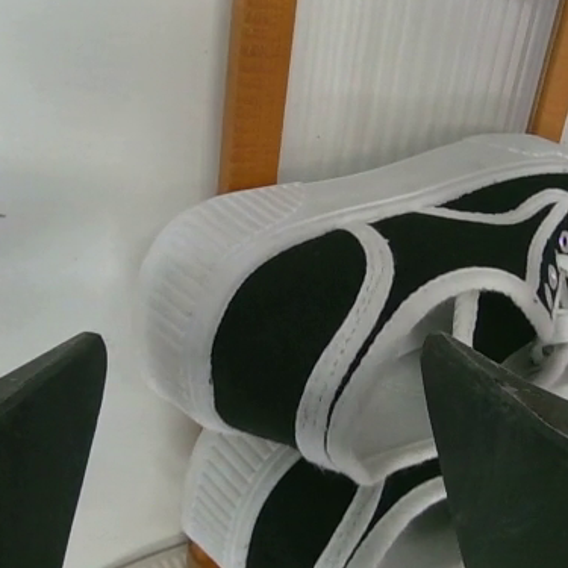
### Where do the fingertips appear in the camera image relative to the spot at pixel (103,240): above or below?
Below.

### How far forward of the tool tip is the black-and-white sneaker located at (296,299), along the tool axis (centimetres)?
1.8cm.

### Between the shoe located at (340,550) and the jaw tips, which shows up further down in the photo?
The shoe located at (340,550).

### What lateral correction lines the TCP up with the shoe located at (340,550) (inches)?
Right 0.9in.

